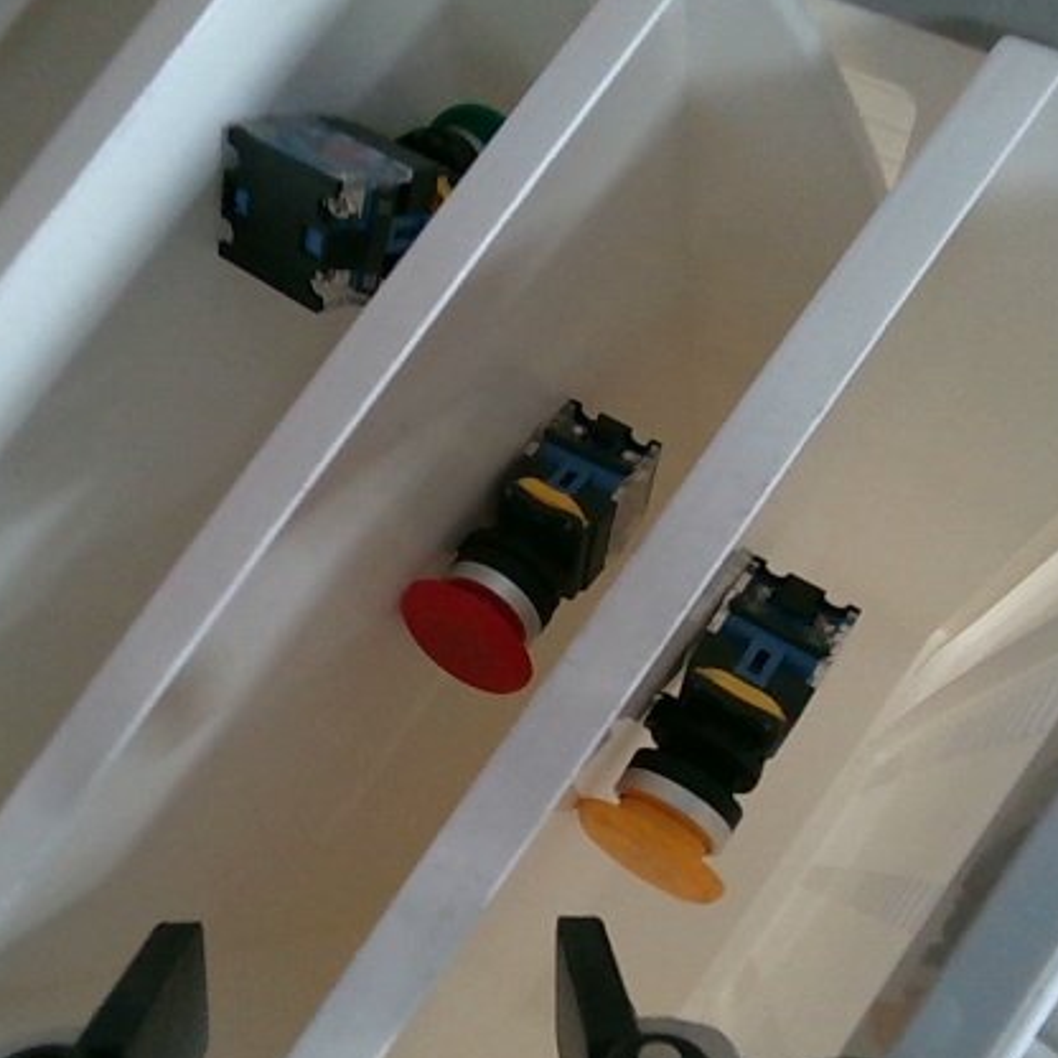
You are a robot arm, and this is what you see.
Q: What's the overall length of the orange-capped button?
1. 1.9 cm 2. 3.8 cm 3. 0.9 cm
A: 2.
Q: what depth is the orange-capped button at
1. 33.2 cm 2. 23.0 cm
A: 2.
